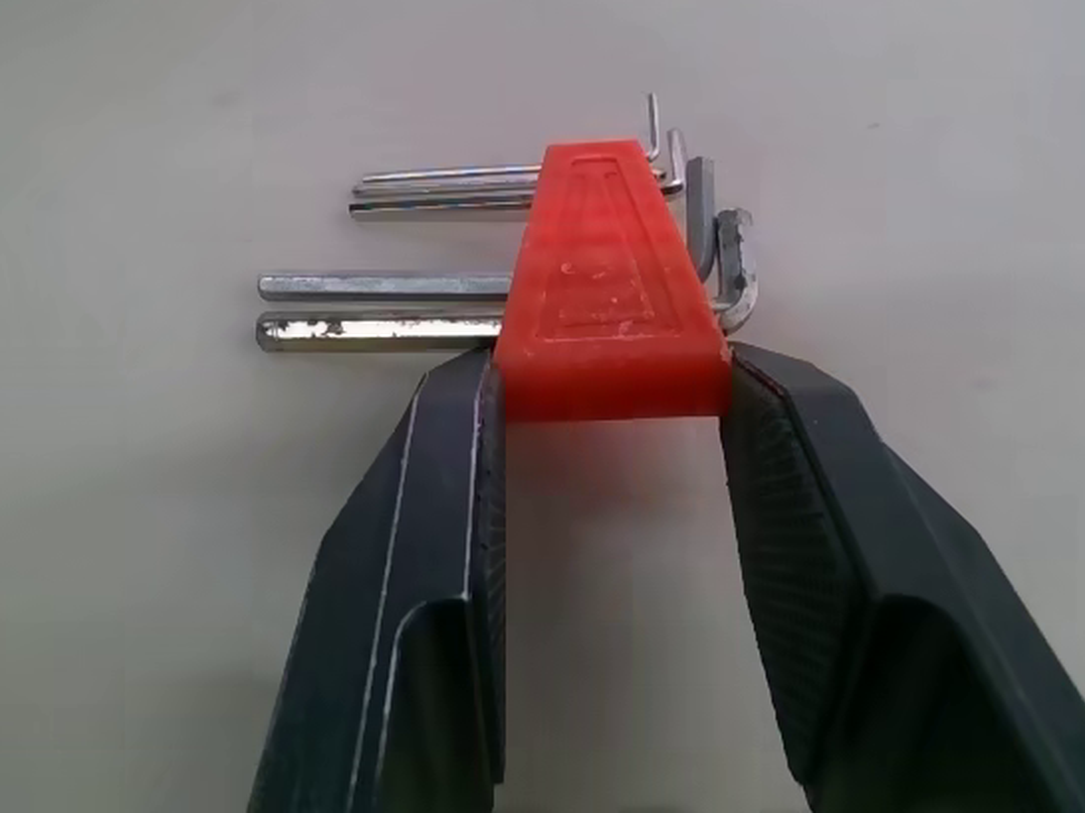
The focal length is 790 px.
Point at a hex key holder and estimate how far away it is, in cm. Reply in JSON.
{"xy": [609, 286], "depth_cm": 9.8}
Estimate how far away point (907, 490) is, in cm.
6.3
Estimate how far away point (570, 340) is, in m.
0.09
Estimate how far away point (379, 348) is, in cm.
11.4
